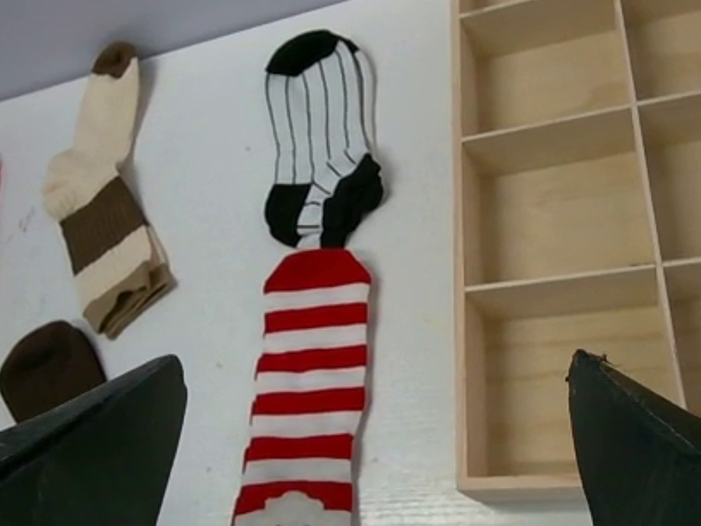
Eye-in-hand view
[request] Let me know the depth of pixel <67, 146>.
[reply] 69.4 centimetres
[request] Let me know the depth of pixel <134, 217>.
[reply] 59.8 centimetres
[request] I'd like the distance from the camera to pixel <646, 110>.
[reply] 39.8 centimetres
[request] Is it pixel <341, 21> or pixel <341, 327> that's closer to the camera?
[reply] pixel <341, 327>
[request] Estimate the distance from the camera to pixel <688, 23>.
[reply] 45.5 centimetres
